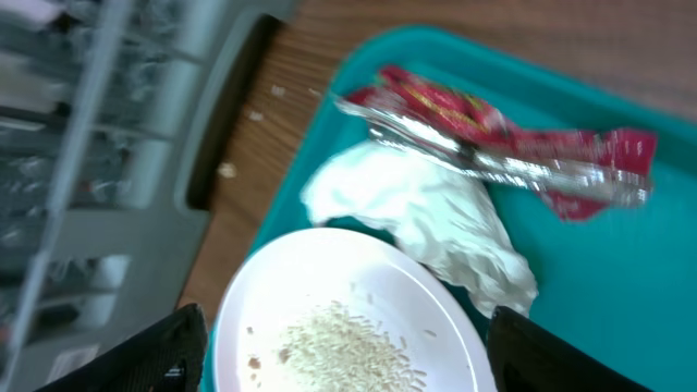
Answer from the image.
Q: Is the horizontal gap from the red wrapper to the right edge bigger than half the image width?
A: No.
Q: Hooking the red wrapper and towing it rightward across the picture would take it which way, toward the centre or away from the centre?
A: Away from the centre.
